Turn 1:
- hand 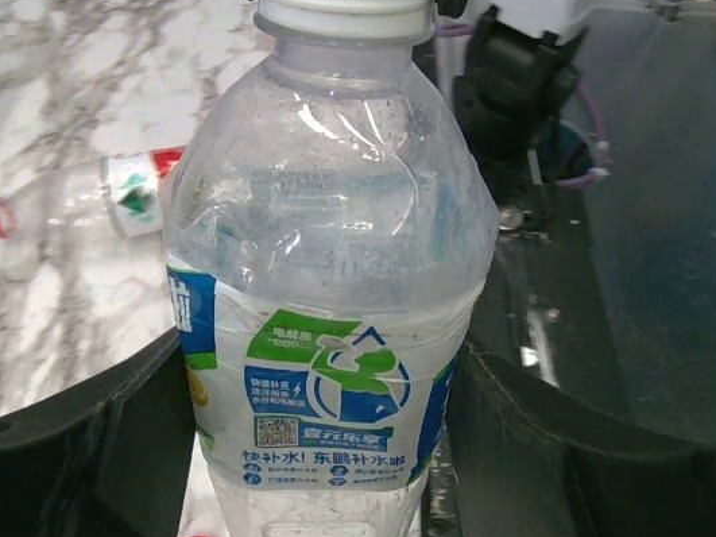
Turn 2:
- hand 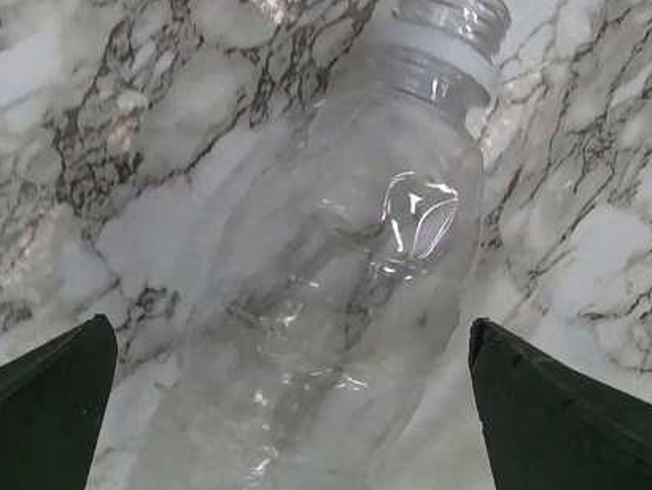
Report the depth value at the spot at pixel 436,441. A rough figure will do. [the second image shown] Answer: about 22 centimeters
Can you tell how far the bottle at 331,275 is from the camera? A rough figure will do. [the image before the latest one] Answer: about 9 centimeters
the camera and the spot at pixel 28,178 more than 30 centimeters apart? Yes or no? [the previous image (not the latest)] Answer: yes
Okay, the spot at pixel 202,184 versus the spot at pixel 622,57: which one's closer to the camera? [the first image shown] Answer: the spot at pixel 202,184
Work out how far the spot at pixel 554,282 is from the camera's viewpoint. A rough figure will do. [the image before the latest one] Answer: about 45 centimeters
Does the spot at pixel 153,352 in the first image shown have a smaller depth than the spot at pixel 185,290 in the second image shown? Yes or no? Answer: yes
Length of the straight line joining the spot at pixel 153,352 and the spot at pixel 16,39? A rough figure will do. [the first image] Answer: about 61 centimeters
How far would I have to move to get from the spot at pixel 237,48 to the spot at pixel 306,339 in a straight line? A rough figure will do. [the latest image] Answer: about 9 centimeters
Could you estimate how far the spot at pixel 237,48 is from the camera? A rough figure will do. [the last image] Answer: about 17 centimeters
